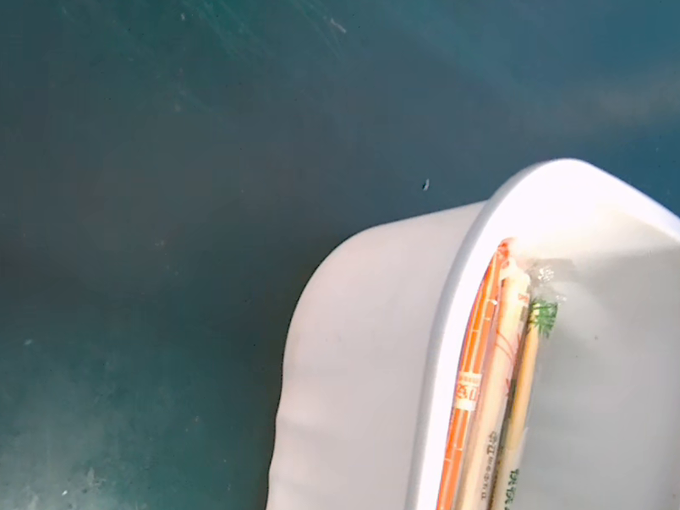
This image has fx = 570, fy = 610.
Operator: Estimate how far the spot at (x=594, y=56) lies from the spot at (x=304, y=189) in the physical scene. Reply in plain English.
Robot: The segment joining the spot at (x=304, y=189) and the spot at (x=594, y=56) has a length of 17.0 centimetres.
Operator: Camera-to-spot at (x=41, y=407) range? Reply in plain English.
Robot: In this image, the depth of the spot at (x=41, y=407) is roughly 11.6 centimetres.
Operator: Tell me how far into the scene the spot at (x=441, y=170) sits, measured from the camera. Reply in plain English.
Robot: The range from the camera to the spot at (x=441, y=170) is 21.6 centimetres.
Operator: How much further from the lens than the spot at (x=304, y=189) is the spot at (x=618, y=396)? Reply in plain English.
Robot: In this image, the spot at (x=618, y=396) is behind the spot at (x=304, y=189) by roughly 6.1 centimetres.
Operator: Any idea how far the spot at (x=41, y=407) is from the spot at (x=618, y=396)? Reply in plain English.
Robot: The spot at (x=618, y=396) lies at a distance from the spot at (x=41, y=407) of about 20.7 centimetres.
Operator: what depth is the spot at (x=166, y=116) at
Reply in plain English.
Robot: The depth of the spot at (x=166, y=116) is 14.0 centimetres.
